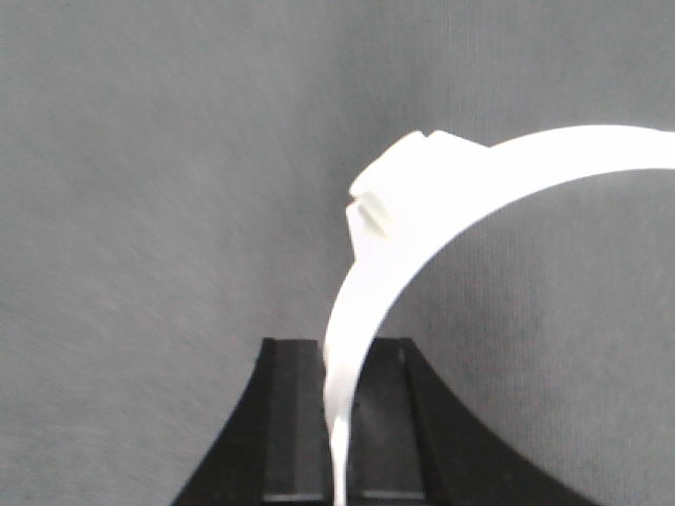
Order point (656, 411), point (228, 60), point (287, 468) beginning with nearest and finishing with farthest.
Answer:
point (287, 468)
point (656, 411)
point (228, 60)

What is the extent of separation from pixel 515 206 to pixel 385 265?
0.670ft

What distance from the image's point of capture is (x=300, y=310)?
29.6 cm

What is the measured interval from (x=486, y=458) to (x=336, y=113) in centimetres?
25.7

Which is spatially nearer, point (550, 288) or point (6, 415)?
point (550, 288)

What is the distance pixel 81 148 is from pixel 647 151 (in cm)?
31.9

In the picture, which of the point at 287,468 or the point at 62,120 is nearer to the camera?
the point at 287,468

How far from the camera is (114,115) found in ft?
1.08

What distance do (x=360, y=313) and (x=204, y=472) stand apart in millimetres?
39

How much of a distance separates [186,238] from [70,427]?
12.7cm

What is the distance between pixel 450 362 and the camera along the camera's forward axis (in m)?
0.28

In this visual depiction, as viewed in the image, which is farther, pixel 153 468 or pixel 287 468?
pixel 153 468

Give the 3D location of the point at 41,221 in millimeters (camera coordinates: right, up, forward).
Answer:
(-183, 9, 326)

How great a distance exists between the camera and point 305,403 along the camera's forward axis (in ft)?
0.31

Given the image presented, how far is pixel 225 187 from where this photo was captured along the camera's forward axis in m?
0.31

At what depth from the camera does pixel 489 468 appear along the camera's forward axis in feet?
0.24

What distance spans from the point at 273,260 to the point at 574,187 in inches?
6.71

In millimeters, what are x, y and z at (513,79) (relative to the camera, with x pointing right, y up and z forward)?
(99, 88, 296)

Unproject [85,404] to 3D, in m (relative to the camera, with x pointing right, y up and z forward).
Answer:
(-0.145, -0.097, 0.304)

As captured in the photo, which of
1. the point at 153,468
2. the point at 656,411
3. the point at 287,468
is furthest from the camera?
the point at 153,468

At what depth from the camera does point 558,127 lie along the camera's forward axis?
289mm

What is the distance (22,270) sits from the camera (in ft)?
1.06

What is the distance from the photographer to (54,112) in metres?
0.34
